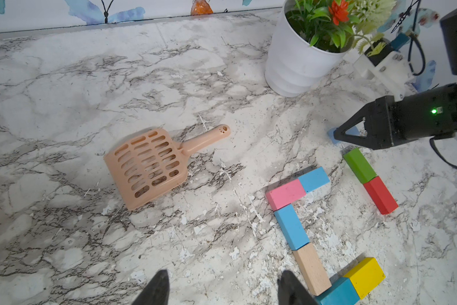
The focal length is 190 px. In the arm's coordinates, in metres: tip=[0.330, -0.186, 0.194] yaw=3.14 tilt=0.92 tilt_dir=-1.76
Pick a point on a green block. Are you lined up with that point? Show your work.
Green block: pixel (357, 163)
Spot straight below the gripper: (191, 267)
Offset right in the image: about 0.298 m
Offset up in the image: about 0.162 m
Image right, in the arm's axes = (cos(yaw), sin(yaw)) = (cos(3.14), sin(3.14)) = (-1.000, 0.002)
Image up, in the arm's axes = (-sin(yaw), cos(yaw)) = (-0.002, -1.000)
Move = offset right * image right + offset up * image up = 0.298 * (-1.000, 0.002) + 0.162 * (-0.002, -1.000) = (-0.298, -0.161) m
New position = tip + move = (0.330, -0.186) + (-0.298, -0.161) = (0.032, -0.347) m
Length of the move = sqrt((-0.298)^2 + (-0.161)^2) = 0.339 m
Lined up (within 0.02 m)? 0.339 >= 0.02, so no
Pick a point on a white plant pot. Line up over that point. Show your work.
White plant pot: pixel (298, 64)
Spot straight below the gripper: (191, 267)
Offset right in the image: about 0.150 m
Offset up in the image: about 0.283 m
Image right, in the arm's axes = (cos(yaw), sin(yaw)) = (cos(3.14), sin(3.14)) = (-1.000, 0.002)
Image up, in the arm's axes = (-sin(yaw), cos(yaw)) = (-0.002, -1.000)
Move = offset right * image right + offset up * image up = 0.150 * (-1.000, 0.002) + 0.283 * (-0.002, -1.000) = (-0.151, -0.283) m
New position = tip + move = (0.330, -0.186) + (-0.151, -0.283) = (0.179, -0.469) m
Length of the move = sqrt((-0.151)^2 + (-0.283)^2) = 0.321 m
Lined up already (within 0.02 m)? 0.321 >= 0.02, so no
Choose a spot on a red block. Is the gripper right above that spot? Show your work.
Red block: pixel (385, 202)
Spot straight below the gripper: (191, 267)
Offset right in the image: about 0.336 m
Offset up in the image: about 0.097 m
Image right, in the arm's axes = (cos(yaw), sin(yaw)) = (cos(3.14), sin(3.14)) = (-1.000, 0.002)
Image up, in the arm's axes = (-sin(yaw), cos(yaw)) = (-0.002, -1.000)
Move = offset right * image right + offset up * image up = 0.336 * (-1.000, 0.002) + 0.097 * (-0.002, -1.000) = (-0.336, -0.096) m
New position = tip + move = (0.330, -0.186) + (-0.336, -0.096) = (-0.006, -0.282) m
Length of the move = sqrt((-0.336)^2 + (-0.096)^2) = 0.349 m
Lined up (within 0.02 m)? 0.349 >= 0.02, so no
